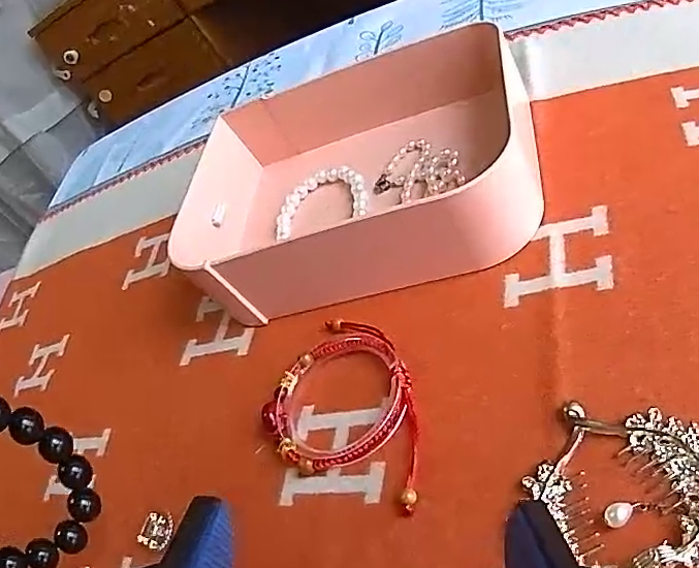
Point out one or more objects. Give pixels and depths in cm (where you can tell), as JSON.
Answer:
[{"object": "silver hair comb", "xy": [648, 488], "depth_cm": 17.5}, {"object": "red cord bracelet", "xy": [349, 396]}]

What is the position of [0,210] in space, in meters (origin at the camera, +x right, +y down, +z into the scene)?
(-0.911, -0.217, 1.476)

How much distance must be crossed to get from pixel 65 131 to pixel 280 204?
1234 millimetres

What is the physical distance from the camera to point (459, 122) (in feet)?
1.083

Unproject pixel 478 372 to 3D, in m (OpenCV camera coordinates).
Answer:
(0.049, 0.033, 0.235)

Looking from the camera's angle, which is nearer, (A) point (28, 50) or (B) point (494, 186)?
(B) point (494, 186)

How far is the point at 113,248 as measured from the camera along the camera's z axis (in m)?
0.451

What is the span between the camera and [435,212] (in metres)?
0.240

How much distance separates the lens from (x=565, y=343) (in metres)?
0.224

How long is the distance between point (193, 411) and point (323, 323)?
7.9 centimetres

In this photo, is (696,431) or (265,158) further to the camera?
(265,158)

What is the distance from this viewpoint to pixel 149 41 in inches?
47.16

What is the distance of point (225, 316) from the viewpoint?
0.331 metres

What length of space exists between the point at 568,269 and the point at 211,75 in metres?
1.170

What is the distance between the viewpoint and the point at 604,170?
264 mm

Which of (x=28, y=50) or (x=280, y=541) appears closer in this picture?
(x=280, y=541)

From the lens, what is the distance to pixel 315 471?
243mm
